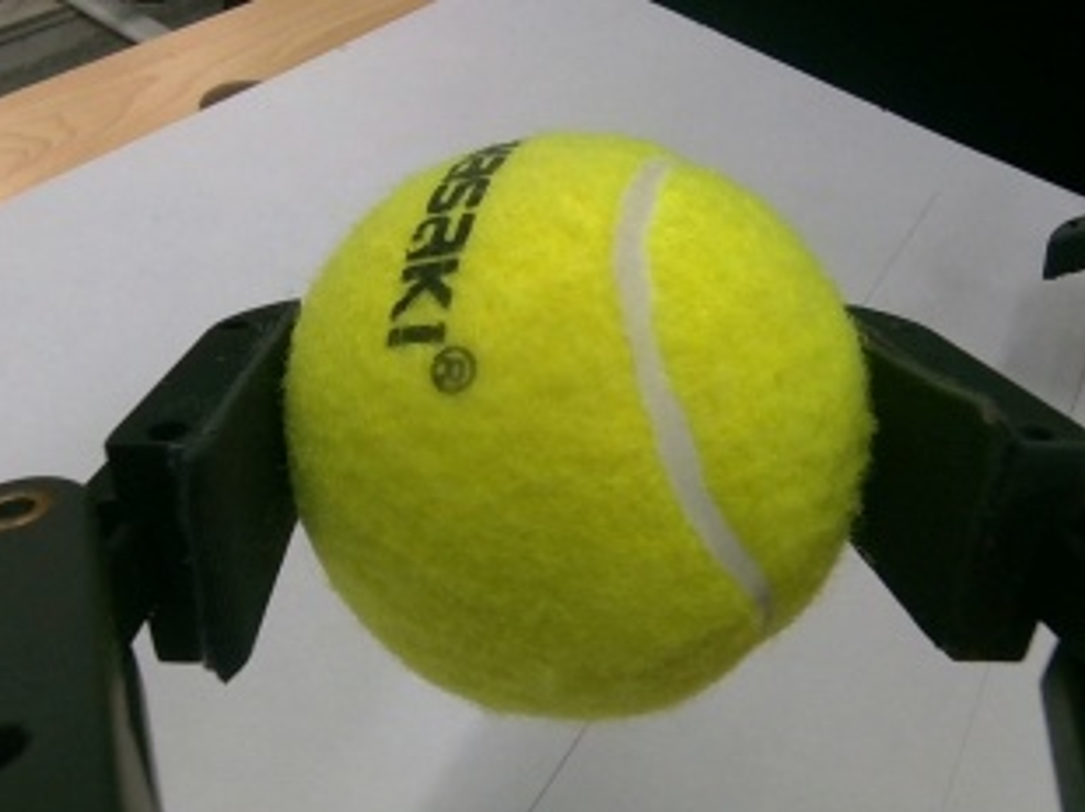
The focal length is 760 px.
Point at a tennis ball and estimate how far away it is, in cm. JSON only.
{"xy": [579, 418], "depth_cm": 7.1}
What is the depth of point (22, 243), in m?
0.29
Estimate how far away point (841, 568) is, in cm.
25.2
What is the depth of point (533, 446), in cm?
7.2
